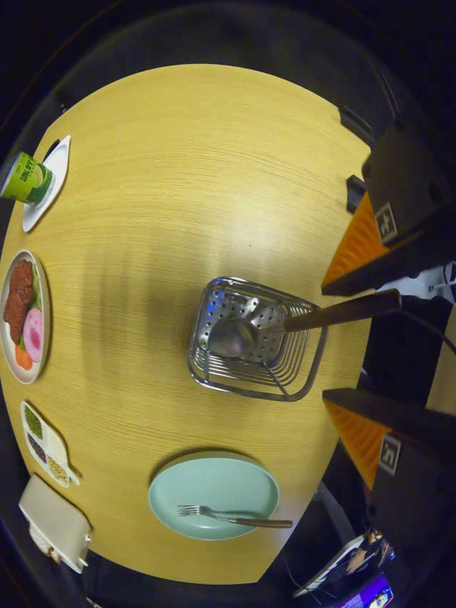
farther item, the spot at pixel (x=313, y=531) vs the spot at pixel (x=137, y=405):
The spot at pixel (x=313, y=531)
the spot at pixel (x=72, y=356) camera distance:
0.23 m
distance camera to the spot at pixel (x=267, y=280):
0.24 m
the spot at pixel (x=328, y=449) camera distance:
0.26 m
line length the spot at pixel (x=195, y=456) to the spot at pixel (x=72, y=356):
0.22 m
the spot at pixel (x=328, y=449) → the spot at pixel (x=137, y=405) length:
0.31 m
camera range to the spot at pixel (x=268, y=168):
0.23 m
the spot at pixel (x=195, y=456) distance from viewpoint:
0.23 m
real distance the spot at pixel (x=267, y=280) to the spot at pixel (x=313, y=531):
1.60 m
